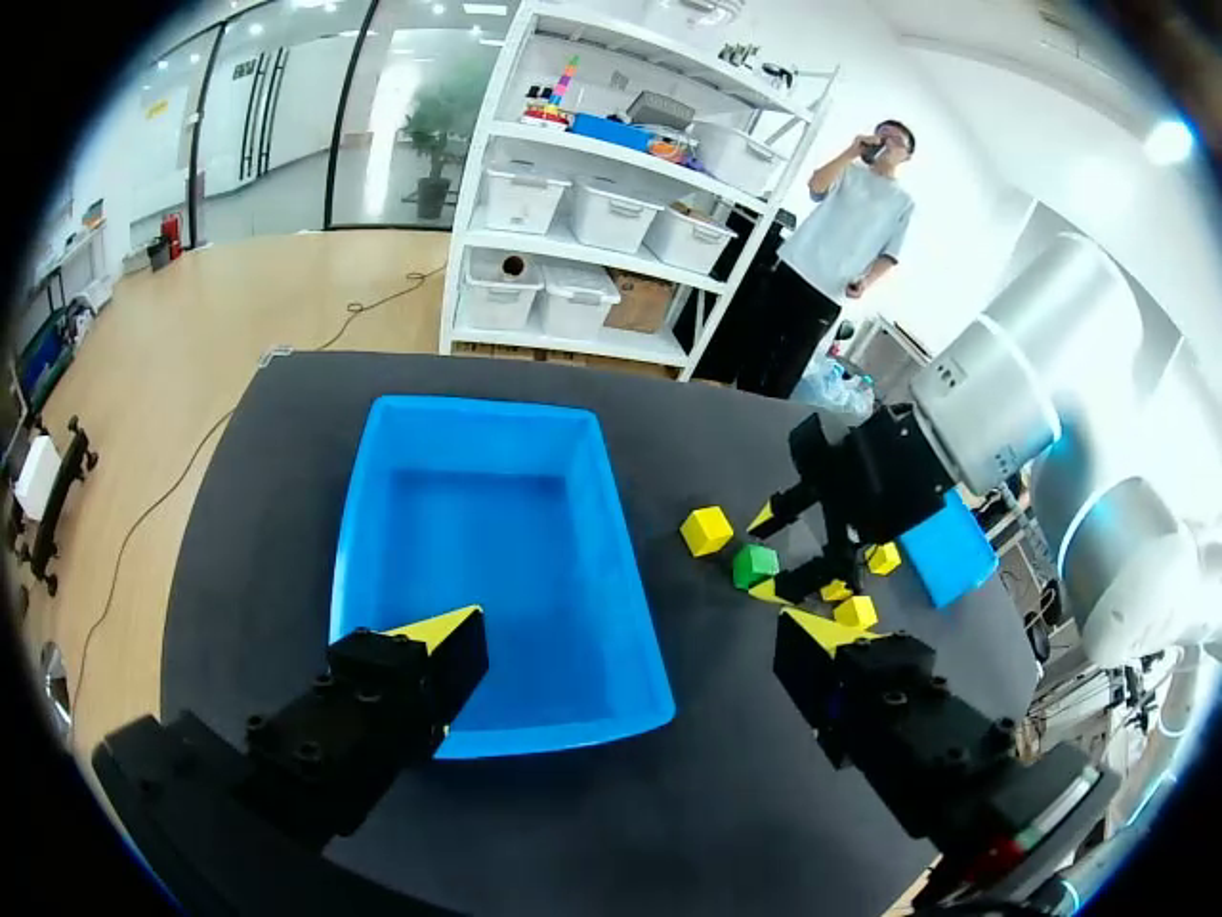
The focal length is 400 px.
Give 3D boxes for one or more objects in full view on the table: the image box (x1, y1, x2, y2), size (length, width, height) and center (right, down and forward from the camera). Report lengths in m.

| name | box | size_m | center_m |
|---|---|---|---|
| yellow cube | [680, 506, 733, 556] | [0.035, 0.030, 0.028] | [0.081, 0.066, 0.338] |

